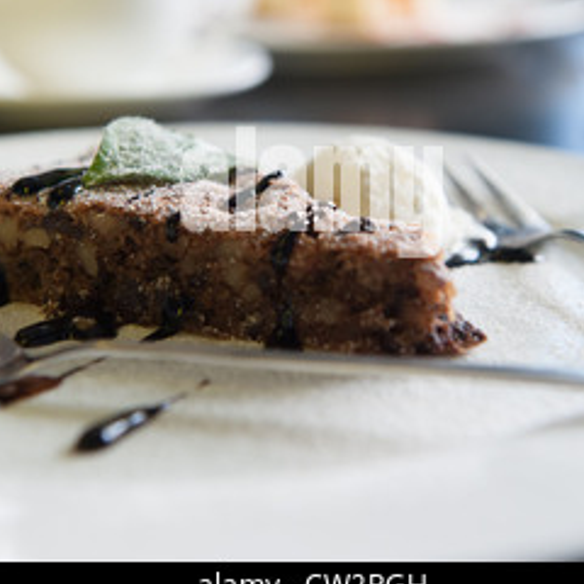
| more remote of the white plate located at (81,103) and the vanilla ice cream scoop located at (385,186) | the white plate |
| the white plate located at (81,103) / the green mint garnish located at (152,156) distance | 12.1 centimetres |
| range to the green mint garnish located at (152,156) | 37.4 centimetres |
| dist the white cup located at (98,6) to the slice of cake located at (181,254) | 19.1 centimetres |
